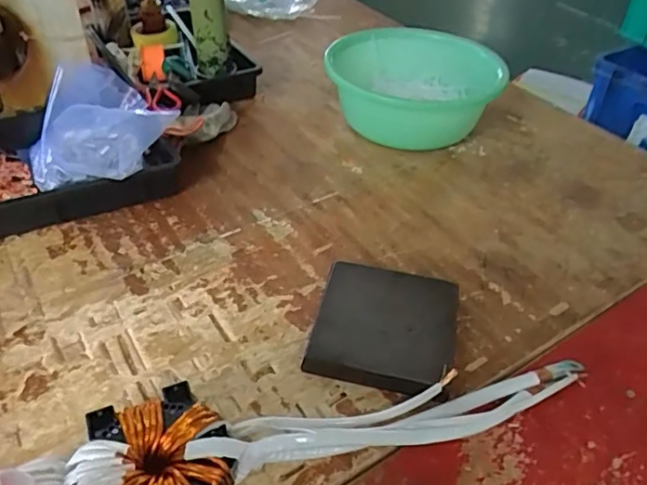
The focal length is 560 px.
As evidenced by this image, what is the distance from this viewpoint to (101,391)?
24.15 inches

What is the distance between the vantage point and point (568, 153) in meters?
1.031

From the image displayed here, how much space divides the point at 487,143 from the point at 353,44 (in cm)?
31.8

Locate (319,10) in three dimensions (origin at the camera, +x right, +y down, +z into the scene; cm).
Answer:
(-1.2, -64.2, 155.6)

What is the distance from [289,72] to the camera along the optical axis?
129.4 cm

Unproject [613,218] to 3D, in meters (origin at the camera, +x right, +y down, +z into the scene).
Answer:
(0.461, -0.038, 0.892)

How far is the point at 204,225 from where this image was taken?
0.838 metres

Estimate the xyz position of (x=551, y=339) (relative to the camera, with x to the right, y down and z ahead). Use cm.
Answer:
(28.2, 12.0, 69.4)

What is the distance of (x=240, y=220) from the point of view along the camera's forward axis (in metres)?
0.852

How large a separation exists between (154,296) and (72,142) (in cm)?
29.0

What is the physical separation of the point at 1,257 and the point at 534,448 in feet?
2.342

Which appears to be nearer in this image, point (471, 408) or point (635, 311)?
point (471, 408)

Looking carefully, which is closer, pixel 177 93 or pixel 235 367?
pixel 235 367

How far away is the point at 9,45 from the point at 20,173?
346 mm

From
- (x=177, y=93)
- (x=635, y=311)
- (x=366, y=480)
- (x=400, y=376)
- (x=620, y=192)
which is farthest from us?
(x=177, y=93)

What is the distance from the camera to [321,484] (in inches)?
21.40

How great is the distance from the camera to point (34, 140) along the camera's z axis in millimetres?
938

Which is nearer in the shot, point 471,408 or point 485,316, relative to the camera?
point 471,408

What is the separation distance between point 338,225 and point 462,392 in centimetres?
33.1

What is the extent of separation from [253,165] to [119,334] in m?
0.403

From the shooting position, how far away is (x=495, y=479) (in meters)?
0.558

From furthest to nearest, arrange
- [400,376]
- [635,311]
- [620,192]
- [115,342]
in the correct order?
[620,192], [635,311], [115,342], [400,376]

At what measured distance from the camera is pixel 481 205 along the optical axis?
0.896 metres
